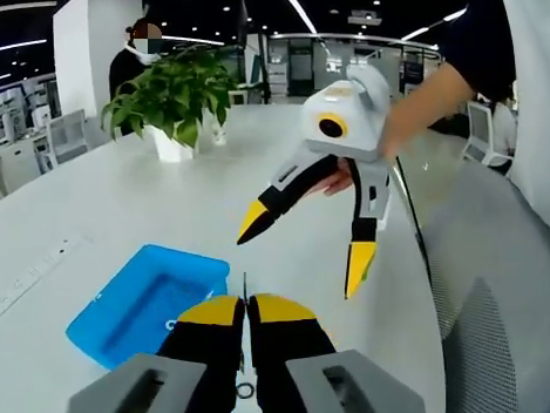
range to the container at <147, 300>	10.5 inches
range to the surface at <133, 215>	17.3 inches
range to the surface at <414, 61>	180.2 inches
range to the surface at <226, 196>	20.1 inches
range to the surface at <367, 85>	7.4 inches
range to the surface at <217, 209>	18.4 inches
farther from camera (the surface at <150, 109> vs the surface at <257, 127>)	the surface at <257, 127>
